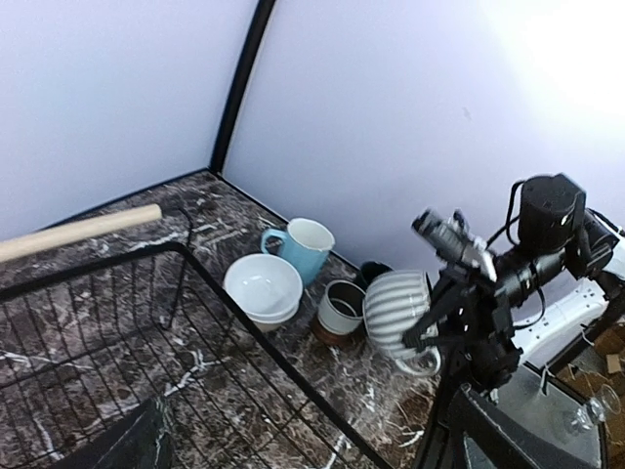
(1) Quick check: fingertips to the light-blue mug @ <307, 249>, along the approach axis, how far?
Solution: About 41.1cm.
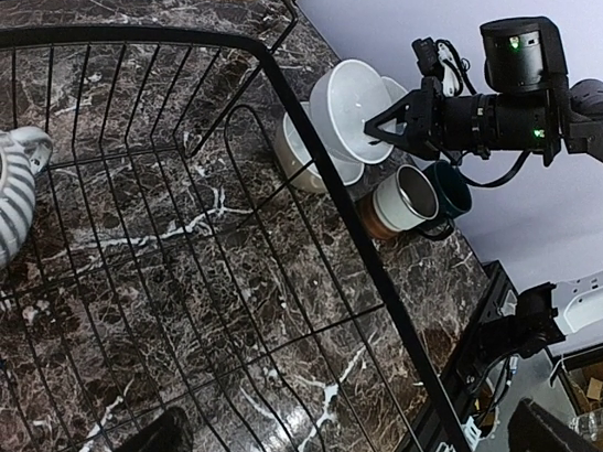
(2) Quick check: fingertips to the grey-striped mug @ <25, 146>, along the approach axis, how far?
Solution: About 12.5cm.
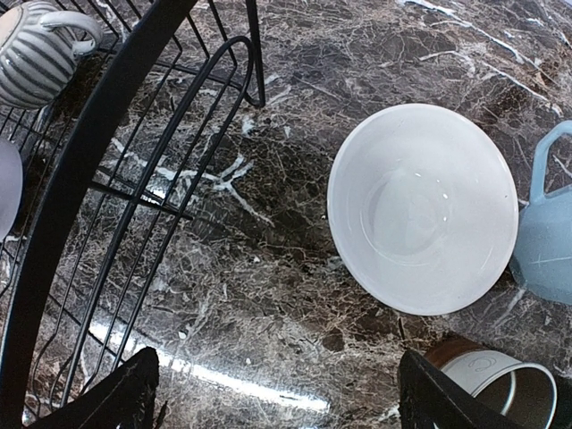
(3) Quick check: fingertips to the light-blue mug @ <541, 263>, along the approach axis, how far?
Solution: About 5.2cm.
